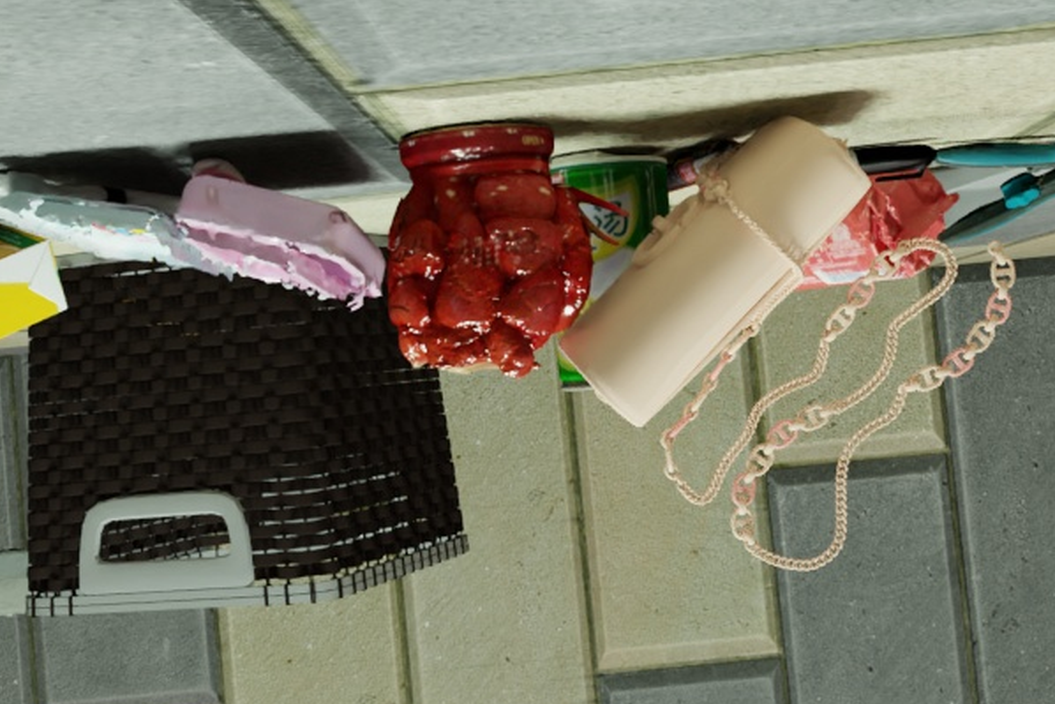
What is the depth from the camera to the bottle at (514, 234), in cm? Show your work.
Opposite edges: (510, 121), (510, 377)
Actual size parallel to the image plane ≈ 11.5 cm
Size in pixels = 377 − 121 = 256 px
Focal length ≈ 1620 px
Distance from the camera = focal length × actual size / size in pixels = 1620 × 11.5 / 256 = 72.8 cm
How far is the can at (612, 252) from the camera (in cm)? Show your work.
Opposite edges: (583, 152), (586, 388)
Actual size parallel to the image plane ≈ 12.3 cm
Size in pixels = √((586 − 583)² + (388 − 152)²) = 236 px
Distance from the camera = focal length × actual size / size in pixels = 1620 × 12.3 / 236 = 84.4 cm
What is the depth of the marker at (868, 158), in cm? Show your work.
Opposite edges: (669, 164), (938, 155)
Actual size parallel to the image plane ≈ 15.4 cm
Size in pixels = √((938 − 669)² + (164 − 155)²) = 269 px
Distance from the camera = focal length × actual size / size in pixels = 1620 × 15.4 / 269 = 92.7 cm
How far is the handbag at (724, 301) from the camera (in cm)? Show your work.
Opposite edges: (933, 177), (674, 490)
Actual size parallel to the image plane ≈ 19.0 cm
Size in pixels = √((933 − 674)² + (490 − 177)²) = 406 px
Distance from the camera = focal length × actual size / size in pixels = 1620 × 19.0 / 406 = 75.8 cm
